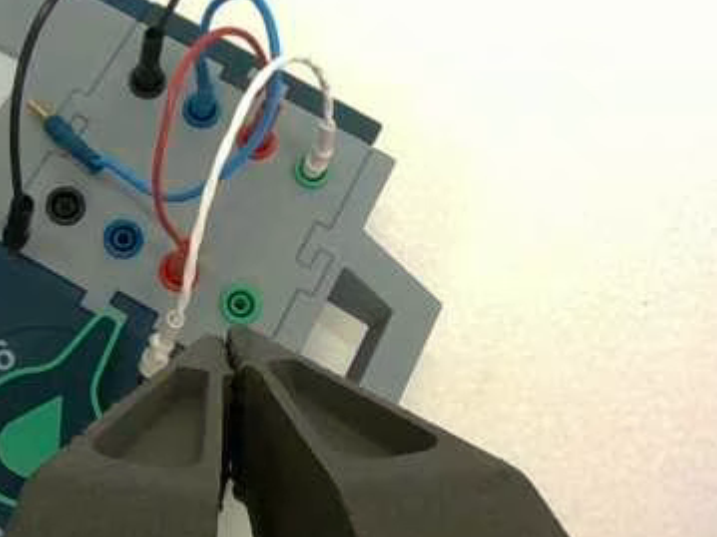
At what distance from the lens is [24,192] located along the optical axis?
27.3 centimetres

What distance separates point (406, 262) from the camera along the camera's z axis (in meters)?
0.402

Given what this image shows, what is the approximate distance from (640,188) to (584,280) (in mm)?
58

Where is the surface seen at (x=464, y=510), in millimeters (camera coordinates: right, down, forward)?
(9, 22, 84)

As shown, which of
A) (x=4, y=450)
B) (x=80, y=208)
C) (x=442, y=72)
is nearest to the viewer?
(x=4, y=450)

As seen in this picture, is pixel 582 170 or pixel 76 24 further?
pixel 582 170

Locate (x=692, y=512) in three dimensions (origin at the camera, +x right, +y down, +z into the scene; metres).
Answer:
(0.138, 0.104, 0.409)

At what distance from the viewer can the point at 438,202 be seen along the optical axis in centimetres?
41.4

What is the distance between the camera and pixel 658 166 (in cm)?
45.2

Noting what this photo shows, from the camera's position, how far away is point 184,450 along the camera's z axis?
92 millimetres

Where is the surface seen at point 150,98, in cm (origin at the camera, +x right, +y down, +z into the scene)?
(-7.5, -6.1, 29.6)

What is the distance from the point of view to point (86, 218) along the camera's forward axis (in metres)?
0.279

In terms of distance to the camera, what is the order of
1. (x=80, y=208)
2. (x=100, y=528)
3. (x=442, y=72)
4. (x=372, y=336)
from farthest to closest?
(x=442, y=72)
(x=372, y=336)
(x=80, y=208)
(x=100, y=528)

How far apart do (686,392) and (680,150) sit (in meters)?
0.119

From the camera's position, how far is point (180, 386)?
0.357 ft

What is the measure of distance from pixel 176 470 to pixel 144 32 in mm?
248

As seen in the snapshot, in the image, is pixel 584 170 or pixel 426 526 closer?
pixel 426 526

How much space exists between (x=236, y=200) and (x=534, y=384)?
6.92 inches

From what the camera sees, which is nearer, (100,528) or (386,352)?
(100,528)

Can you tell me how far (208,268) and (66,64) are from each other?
0.302 ft

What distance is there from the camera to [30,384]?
242 millimetres

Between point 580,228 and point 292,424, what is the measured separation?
351 mm

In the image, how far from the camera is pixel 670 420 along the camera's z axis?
418 mm
